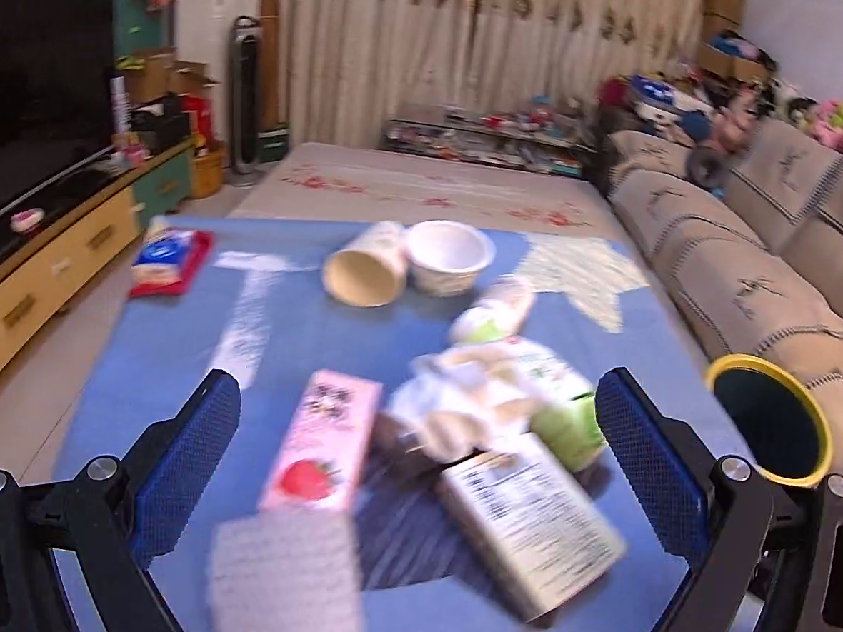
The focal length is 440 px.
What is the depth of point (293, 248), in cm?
52.6
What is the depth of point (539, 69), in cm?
271.1
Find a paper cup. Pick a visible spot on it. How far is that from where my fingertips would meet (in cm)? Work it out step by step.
Where the fingertips would meet: pixel (412, 370), depth ≈ 13.1 cm
Paper cup: pixel (366, 273), depth ≈ 44.1 cm
Forward = object depth − fingertip depth = 44.1 − 13.1 = 31.0 cm
Right of the fingertips ≈ -4.6 cm
Down from the fingertips ≈ -1.8 cm
Total distance = √(forward² + right² + down²) = √(31.0² + (-4.6)² + (-1.8)²) = 31.4 cm
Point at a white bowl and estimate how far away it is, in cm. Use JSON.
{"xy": [450, 253], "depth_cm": 48.3}
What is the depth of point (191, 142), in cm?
200.2
